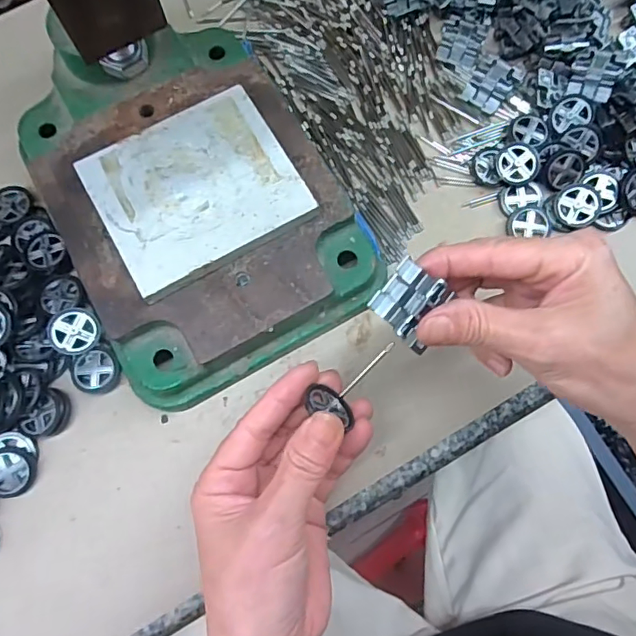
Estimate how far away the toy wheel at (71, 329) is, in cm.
30.9
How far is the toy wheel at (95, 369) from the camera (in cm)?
31.1
